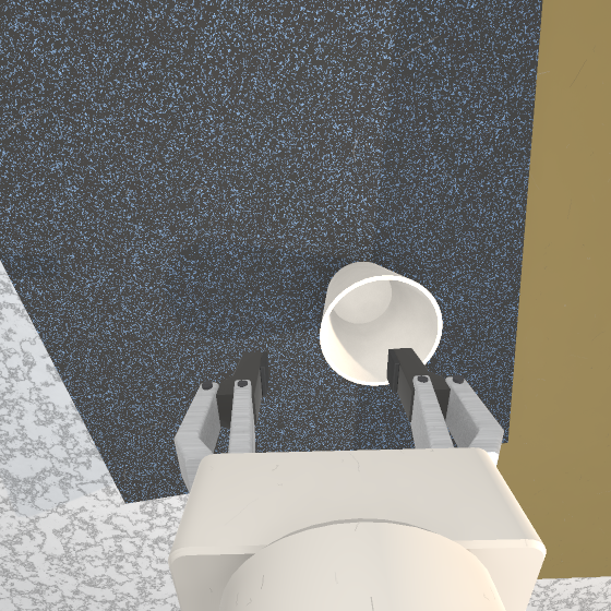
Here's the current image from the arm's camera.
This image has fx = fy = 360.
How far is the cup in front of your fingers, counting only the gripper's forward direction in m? 0.140 meters
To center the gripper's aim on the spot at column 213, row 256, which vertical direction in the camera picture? Up
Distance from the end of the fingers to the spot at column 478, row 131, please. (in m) 0.225 meters
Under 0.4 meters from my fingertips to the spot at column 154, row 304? Yes
